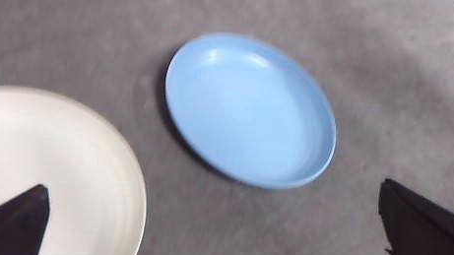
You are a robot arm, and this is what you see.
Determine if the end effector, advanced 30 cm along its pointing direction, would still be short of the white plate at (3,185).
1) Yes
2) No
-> 2)
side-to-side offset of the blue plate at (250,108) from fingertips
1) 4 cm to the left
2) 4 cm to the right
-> 2)
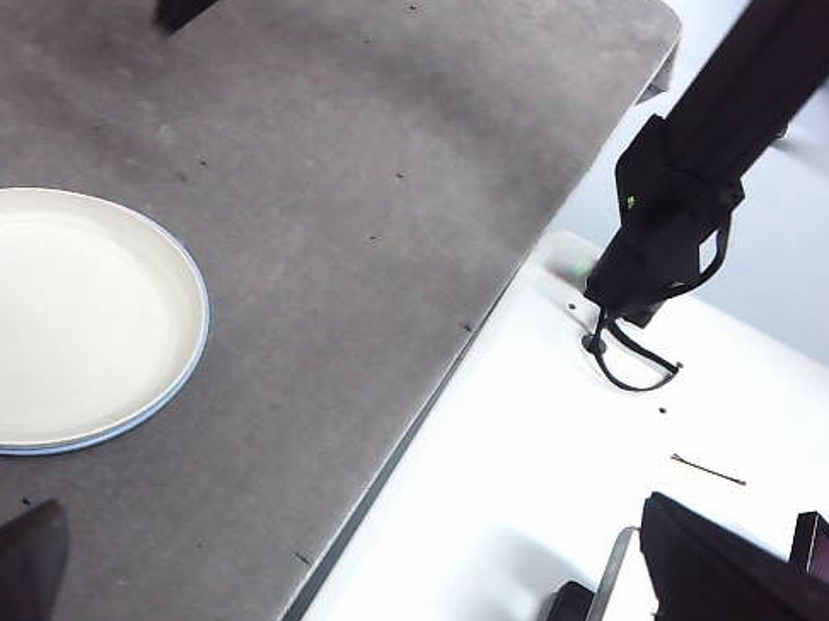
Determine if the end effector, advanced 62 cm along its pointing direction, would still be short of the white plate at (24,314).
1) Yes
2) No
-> 2)
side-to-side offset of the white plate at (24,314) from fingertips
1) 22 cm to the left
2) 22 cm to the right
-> 1)
